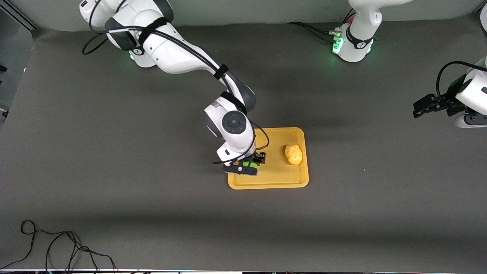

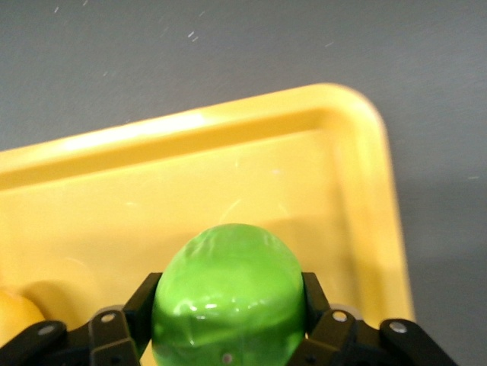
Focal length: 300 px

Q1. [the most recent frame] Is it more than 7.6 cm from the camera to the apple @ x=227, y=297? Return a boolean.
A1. true

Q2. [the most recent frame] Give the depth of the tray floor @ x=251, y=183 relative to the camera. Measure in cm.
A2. 21.3

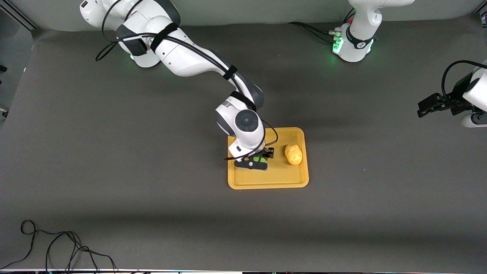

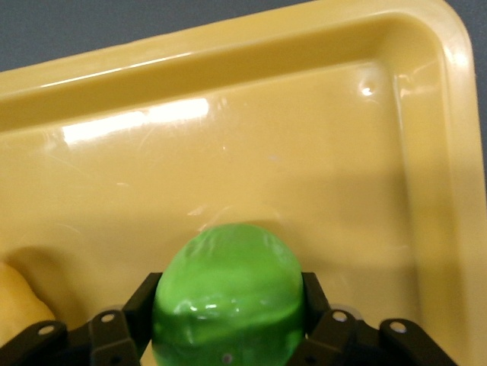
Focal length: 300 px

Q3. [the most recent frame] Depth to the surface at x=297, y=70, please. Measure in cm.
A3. 16.5

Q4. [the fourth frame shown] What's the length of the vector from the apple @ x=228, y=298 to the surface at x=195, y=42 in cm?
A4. 11.8

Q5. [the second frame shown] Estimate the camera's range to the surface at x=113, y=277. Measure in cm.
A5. 23.1

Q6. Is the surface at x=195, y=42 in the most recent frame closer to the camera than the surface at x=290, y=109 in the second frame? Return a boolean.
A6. true

